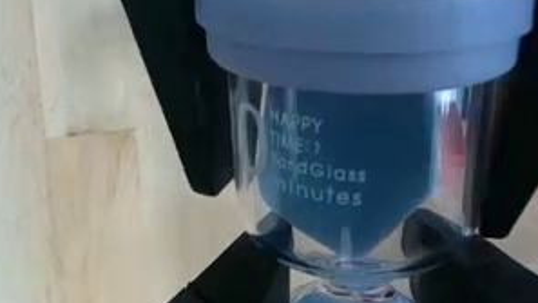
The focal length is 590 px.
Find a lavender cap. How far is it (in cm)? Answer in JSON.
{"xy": [359, 11], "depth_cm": 5.9}
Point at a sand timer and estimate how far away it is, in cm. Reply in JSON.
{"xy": [359, 166], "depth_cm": 7.2}
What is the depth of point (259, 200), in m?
0.083
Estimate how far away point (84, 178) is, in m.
0.295
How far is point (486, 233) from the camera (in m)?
0.088
